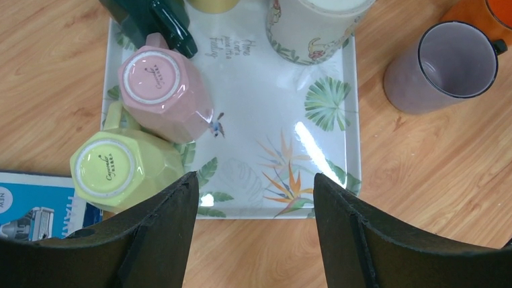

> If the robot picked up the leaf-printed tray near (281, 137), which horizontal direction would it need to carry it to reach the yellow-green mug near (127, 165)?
left
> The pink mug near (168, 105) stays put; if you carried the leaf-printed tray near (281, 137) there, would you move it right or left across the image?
left
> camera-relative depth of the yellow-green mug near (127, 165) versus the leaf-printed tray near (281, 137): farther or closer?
closer
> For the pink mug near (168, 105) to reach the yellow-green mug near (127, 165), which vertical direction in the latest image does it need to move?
down
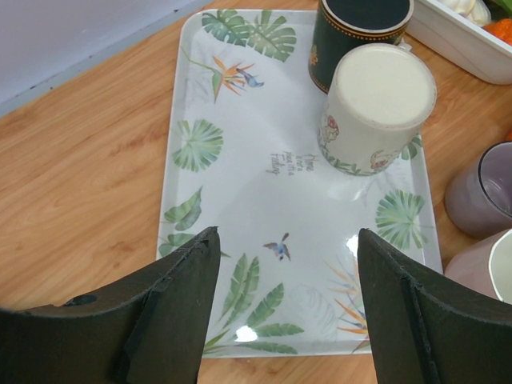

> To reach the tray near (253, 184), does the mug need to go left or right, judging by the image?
left
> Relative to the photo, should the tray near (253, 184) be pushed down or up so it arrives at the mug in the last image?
up
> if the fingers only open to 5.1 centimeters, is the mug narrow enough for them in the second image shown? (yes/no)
no
